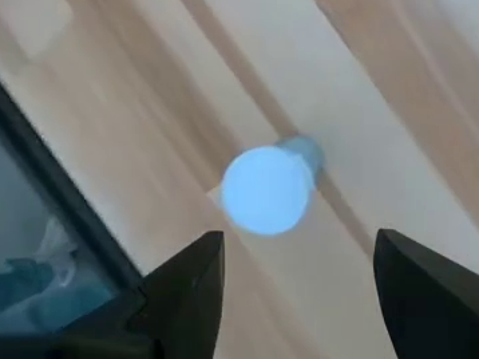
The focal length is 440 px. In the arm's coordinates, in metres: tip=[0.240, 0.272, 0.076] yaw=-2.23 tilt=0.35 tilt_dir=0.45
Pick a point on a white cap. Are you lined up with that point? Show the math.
White cap: at (266, 189)
Spot straight below the gripper: (346, 180)
Gap right in the picture ≈ -0.014 m
Gap up in the picture ≈ 0.010 m, ignoring height (the point only appears below the landing spot because of the viewpoint)
Picture right, in the arm's axes = (cos(yaw), sin(yaw)) = (cos(-2.23), sin(-2.23)) = (-0.612, -0.790)
Picture up, in the arm's axes = (-sin(yaw), cos(yaw)) = (0.790, -0.612)
Move = gap right · picture right + gap up · picture up = -0.014 · (-0.612, -0.790) + 0.010 · (0.790, -0.612) = (0.016, 0.005) m
Target = tip + move = (0.240, 0.272) + (0.016, 0.005) = (0.256, 0.277) m
Distance to move = √(0.016² + 0.005²) = 0.017 m
Lined up (within 0.02 m)? 0.017 < 0.02, so yes
